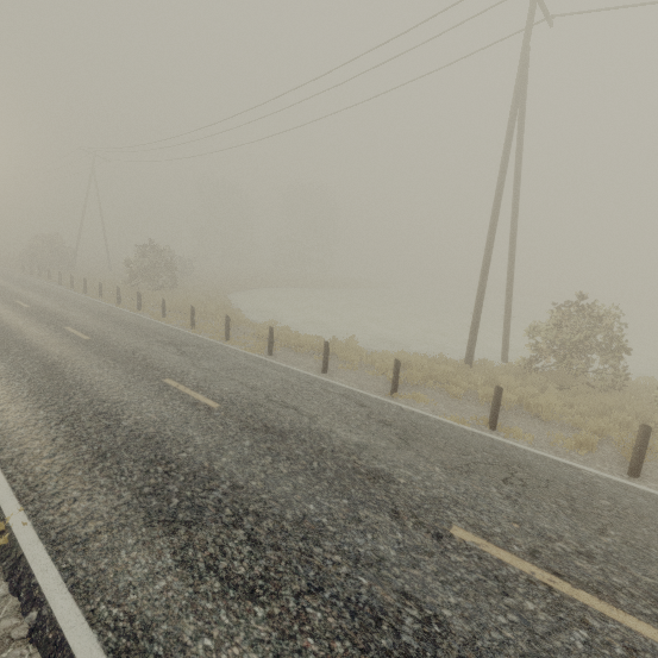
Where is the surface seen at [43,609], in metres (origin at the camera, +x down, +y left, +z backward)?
(2.66, 2.71, -3.56)

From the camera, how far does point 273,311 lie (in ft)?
85.5

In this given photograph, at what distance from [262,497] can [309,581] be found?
58.3 inches

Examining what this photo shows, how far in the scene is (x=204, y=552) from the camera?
4253 millimetres

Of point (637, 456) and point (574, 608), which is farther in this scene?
point (637, 456)

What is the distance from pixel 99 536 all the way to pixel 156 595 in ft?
4.02

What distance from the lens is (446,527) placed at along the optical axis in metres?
4.90

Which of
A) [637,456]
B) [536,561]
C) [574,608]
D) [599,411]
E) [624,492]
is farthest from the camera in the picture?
[599,411]

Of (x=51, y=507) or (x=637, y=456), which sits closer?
(x=51, y=507)

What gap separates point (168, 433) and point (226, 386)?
2647 millimetres

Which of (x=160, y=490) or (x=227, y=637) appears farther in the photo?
(x=160, y=490)

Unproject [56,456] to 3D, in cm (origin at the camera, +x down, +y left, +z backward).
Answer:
(200, 428, -593)

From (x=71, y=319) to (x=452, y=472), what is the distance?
15763 mm

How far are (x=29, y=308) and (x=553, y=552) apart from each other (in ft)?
67.4

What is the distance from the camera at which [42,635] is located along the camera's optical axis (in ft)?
11.1

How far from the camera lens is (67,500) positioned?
4.98 m

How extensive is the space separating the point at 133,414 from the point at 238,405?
6.68 ft

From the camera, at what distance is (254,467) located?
595 centimetres

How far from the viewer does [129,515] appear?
4.75 meters

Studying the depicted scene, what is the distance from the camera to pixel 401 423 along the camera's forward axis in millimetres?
8180

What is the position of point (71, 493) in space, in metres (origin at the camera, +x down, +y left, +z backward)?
(2.23, 3.48, -5.11)

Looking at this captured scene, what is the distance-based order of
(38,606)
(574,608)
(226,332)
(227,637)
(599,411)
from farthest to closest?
1. (226,332)
2. (599,411)
3. (574,608)
4. (38,606)
5. (227,637)

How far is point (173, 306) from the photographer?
2074 cm
